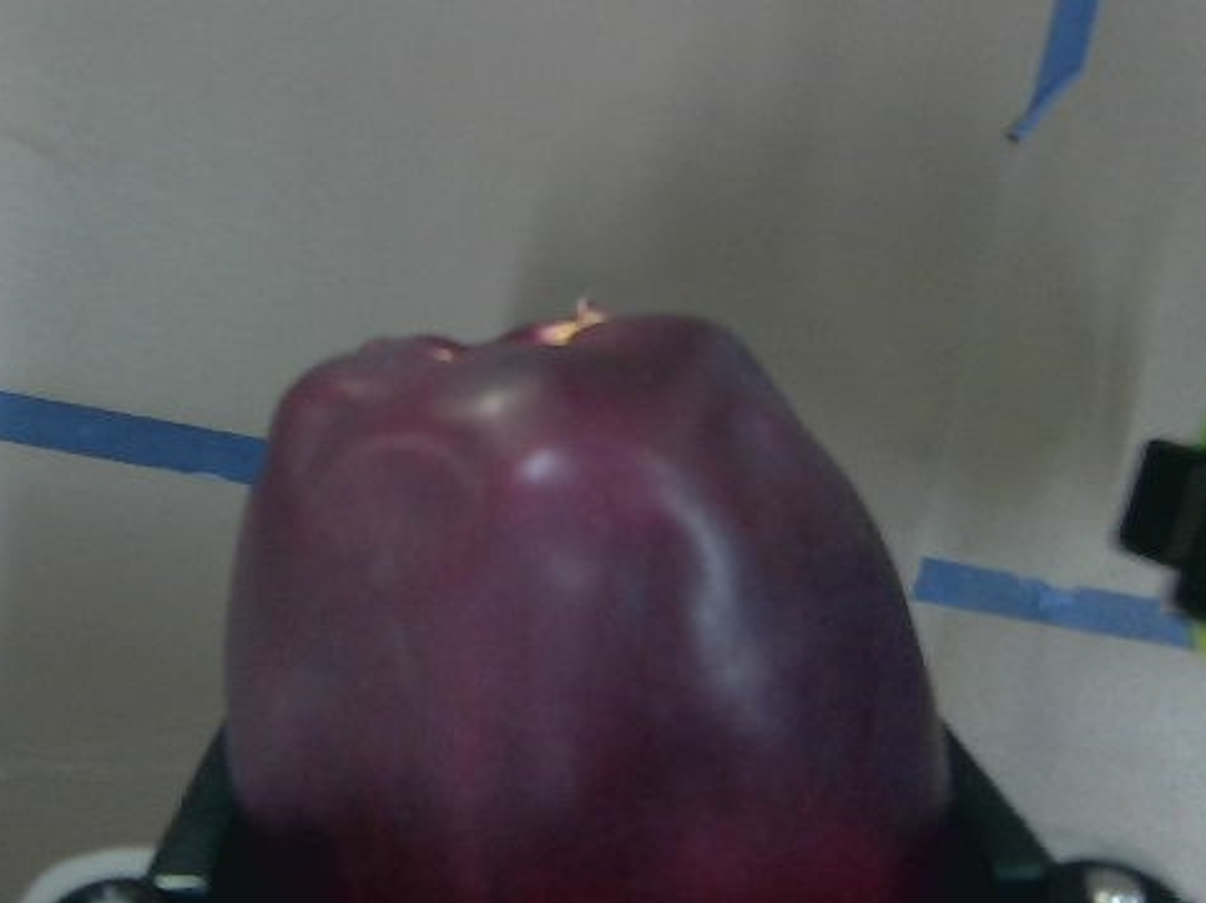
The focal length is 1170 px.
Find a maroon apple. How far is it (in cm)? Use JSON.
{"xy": [579, 664], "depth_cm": 11.7}
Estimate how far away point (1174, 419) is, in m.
0.263
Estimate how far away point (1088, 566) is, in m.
0.263
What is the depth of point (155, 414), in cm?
24.0
